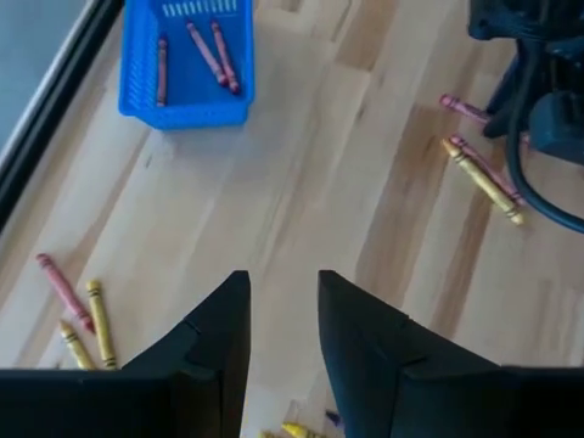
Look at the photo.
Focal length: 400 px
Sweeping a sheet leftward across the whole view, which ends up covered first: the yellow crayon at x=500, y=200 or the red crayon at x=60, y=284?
the yellow crayon

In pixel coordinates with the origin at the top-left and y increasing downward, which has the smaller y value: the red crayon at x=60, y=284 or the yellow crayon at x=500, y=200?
the yellow crayon

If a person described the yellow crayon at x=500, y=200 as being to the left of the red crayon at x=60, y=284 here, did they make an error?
yes

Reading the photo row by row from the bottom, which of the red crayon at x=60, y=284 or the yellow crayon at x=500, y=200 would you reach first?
the red crayon

